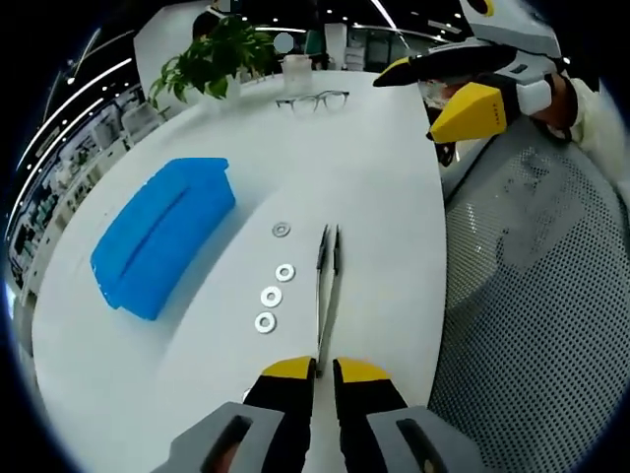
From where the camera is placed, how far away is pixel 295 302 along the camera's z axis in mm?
144

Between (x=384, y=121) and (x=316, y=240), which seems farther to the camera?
(x=384, y=121)

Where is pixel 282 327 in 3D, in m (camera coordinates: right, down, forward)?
(-0.031, 0.049, 0.134)

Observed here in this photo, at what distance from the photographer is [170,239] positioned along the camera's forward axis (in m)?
0.14

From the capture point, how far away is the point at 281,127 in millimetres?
323

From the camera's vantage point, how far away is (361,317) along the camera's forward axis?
13.6cm

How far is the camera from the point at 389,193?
20.6 centimetres

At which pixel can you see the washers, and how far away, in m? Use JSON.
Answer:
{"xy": [271, 297], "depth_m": 0.147}

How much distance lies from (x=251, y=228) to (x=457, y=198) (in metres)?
0.23

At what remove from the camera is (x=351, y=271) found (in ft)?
0.51

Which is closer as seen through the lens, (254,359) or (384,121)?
(254,359)

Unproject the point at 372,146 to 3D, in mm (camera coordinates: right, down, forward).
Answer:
(66, -159, 267)

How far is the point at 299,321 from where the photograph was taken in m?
0.14

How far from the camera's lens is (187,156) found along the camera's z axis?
301 millimetres

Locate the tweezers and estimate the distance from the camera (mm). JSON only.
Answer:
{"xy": [319, 286], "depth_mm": 150}

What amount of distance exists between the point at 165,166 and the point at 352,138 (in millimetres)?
270

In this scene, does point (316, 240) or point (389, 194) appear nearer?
point (316, 240)

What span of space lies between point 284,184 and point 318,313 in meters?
0.15

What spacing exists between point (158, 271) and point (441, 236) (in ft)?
0.82
